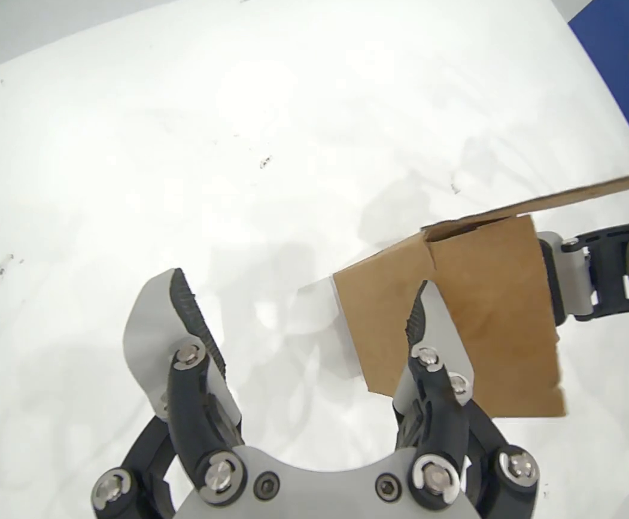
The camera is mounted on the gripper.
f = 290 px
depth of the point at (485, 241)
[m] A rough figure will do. 0.11 m
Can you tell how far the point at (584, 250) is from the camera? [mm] 143 mm
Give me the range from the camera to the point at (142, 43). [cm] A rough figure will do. 22 cm
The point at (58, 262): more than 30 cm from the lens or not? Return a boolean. false
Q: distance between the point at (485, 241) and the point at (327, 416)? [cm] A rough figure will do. 15 cm
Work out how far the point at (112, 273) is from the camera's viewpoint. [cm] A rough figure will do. 18 cm
